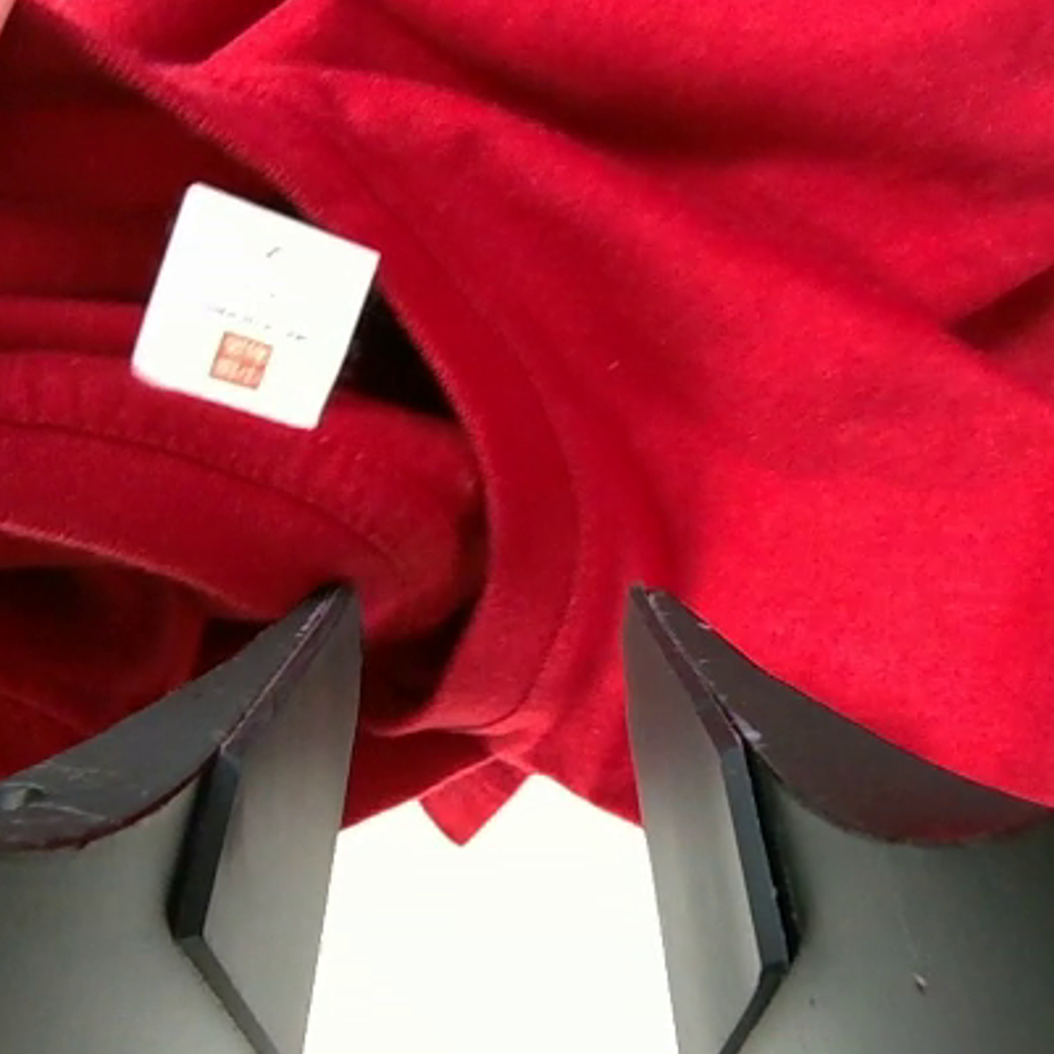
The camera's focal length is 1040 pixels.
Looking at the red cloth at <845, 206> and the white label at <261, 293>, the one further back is the red cloth.
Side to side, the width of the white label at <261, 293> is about 2.5 centimeters.
